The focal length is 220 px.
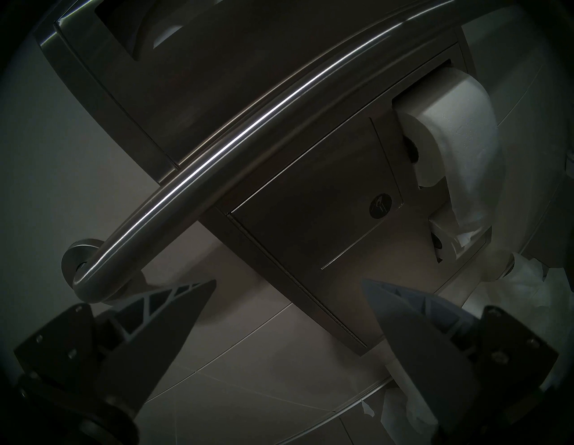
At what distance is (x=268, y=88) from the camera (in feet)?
0.65

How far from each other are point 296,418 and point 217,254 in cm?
61.9

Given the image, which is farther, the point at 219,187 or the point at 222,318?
the point at 222,318

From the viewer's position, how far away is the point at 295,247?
0.29m

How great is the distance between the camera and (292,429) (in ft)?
1.95

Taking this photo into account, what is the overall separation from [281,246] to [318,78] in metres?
0.19

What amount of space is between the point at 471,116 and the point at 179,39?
31.8cm

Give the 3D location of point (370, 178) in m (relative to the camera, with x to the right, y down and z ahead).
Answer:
(0.108, -0.059, 0.276)

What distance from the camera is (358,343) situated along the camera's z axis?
1.428ft

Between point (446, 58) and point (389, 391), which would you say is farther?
point (389, 391)

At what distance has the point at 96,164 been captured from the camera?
0.595ft

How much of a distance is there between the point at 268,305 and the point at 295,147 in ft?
0.76

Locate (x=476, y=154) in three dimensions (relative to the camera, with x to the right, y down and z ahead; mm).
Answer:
(234, -85, 232)

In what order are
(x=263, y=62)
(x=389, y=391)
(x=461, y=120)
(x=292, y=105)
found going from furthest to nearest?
1. (x=389, y=391)
2. (x=461, y=120)
3. (x=263, y=62)
4. (x=292, y=105)

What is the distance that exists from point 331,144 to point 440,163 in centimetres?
13.3

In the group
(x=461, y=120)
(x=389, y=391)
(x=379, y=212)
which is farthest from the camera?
(x=389, y=391)

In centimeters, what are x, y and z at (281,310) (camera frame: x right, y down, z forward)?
(-0.8, 13.7, 33.9)

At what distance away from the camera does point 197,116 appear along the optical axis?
187mm

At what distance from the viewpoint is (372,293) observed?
0.327 ft

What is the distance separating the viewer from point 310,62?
0.649 feet

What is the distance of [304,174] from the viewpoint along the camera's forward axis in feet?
0.81

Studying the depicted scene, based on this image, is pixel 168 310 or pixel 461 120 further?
pixel 461 120

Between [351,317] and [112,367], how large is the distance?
15.64 inches
